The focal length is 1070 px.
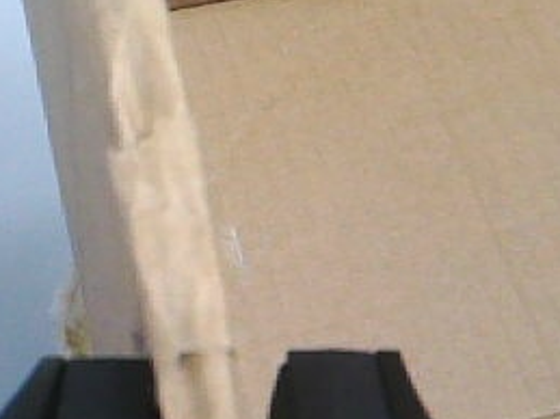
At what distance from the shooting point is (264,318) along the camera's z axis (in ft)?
0.971

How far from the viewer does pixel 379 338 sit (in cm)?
29.9

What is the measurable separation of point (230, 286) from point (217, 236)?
0.050 feet

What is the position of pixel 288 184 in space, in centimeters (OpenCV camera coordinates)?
(0.2, -0.7, 31.6)

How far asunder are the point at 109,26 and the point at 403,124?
0.241m

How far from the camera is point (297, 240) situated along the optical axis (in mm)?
309

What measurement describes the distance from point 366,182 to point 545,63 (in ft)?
0.248

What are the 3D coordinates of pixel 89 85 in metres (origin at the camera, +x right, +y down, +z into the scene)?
(-0.019, -0.012, 0.104)

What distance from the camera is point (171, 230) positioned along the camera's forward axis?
9.3 centimetres

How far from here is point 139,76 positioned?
95 mm

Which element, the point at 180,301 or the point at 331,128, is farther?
the point at 331,128

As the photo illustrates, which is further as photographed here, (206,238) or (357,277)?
(357,277)

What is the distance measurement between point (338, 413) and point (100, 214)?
0.035 metres

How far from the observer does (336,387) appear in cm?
10.0

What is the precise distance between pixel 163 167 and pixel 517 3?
0.930 feet

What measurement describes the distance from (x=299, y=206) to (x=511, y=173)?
66mm

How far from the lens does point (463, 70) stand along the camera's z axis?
1.121 feet

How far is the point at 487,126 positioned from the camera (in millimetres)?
334

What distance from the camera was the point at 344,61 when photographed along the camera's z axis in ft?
1.107

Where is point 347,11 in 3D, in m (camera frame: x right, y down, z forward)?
(0.022, -0.064, 0.346)
